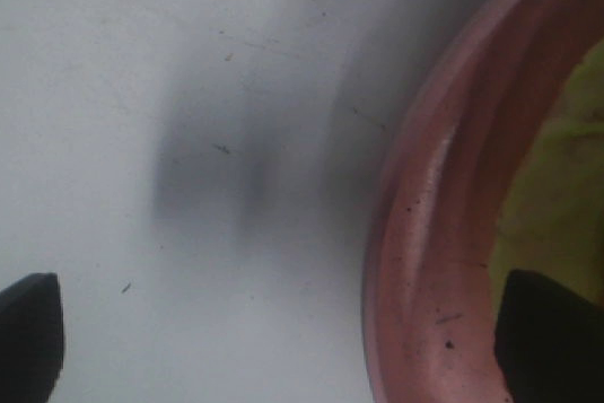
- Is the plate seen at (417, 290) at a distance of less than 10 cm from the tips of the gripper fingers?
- yes
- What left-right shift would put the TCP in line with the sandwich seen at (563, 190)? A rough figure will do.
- Around 7 cm to the right.
